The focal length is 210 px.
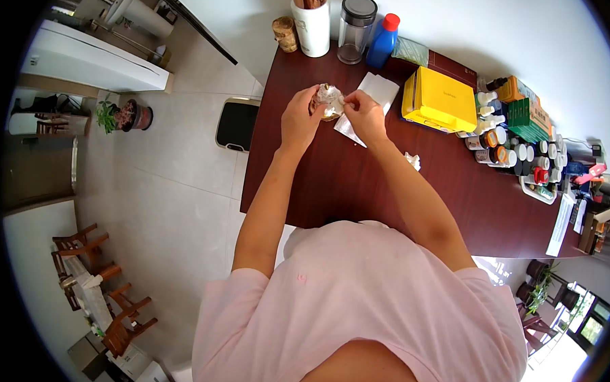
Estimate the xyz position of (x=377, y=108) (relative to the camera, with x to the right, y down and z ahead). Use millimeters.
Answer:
(133, -151, 347)

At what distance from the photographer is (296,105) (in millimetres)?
361

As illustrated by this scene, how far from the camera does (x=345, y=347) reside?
137 millimetres

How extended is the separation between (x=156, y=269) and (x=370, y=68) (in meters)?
2.140

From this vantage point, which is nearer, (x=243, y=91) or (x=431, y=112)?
(x=431, y=112)

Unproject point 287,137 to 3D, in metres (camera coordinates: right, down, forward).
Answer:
(-0.031, -0.096, 0.367)

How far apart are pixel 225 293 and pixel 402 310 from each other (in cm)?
22.2

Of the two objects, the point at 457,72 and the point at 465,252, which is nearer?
the point at 465,252

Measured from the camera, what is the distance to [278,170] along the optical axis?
355 mm

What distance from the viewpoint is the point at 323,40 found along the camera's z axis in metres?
0.381

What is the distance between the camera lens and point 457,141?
435 mm

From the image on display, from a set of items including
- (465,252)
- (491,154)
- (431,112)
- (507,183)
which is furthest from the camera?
(507,183)

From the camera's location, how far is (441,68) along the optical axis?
0.357m

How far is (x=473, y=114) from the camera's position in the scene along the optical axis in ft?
1.012

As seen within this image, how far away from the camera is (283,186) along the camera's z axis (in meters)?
0.364

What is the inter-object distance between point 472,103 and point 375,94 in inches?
9.25

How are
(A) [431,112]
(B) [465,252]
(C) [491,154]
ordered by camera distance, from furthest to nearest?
(C) [491,154] → (A) [431,112] → (B) [465,252]

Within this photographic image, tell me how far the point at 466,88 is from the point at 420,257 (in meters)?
0.376

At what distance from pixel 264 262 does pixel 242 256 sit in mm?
37

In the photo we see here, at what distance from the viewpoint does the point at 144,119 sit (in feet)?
4.019

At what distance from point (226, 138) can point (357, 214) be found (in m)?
0.674

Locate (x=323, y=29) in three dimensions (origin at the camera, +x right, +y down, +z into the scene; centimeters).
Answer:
(3.4, -33.5, 33.9)
